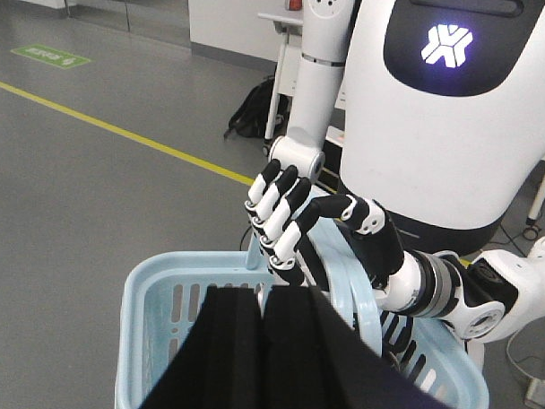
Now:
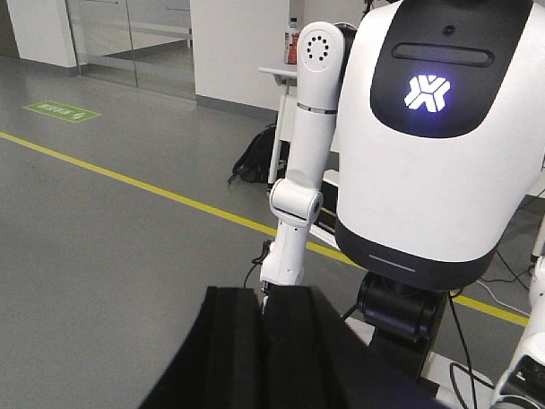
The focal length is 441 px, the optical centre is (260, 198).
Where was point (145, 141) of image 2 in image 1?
[138, 90]
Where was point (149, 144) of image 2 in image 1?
[142, 94]
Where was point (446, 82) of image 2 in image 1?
[469, 34]
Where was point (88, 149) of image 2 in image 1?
[79, 97]
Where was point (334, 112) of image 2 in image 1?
[342, 64]
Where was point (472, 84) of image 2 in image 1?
[497, 37]
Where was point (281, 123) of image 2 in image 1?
[280, 75]
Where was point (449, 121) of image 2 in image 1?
[468, 78]
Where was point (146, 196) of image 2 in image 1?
[139, 149]
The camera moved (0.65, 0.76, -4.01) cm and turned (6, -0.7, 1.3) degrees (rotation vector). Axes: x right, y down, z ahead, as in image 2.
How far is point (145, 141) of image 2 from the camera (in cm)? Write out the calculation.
Match in image 1: (138, 90)
Lens distortion: small
With the camera's turn undone = (138, 90) rotated by (-6, 0.7, -1.3) degrees = (144, 141)
Shift in x = 144 − 145 = -1 px, too small to triangulate
Depth by eye ≈ 340.5 cm
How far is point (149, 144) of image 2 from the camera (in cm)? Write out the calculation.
Match in image 1: (142, 94)
Lens distortion: small
With the camera's turn undone = (142, 94) rotated by (-6, 0.7, -1.3) degrees = (148, 145)
Shift in x = 148 − 149 = -1 px, too small to triangulate
Depth by eye ≈ 335.1 cm
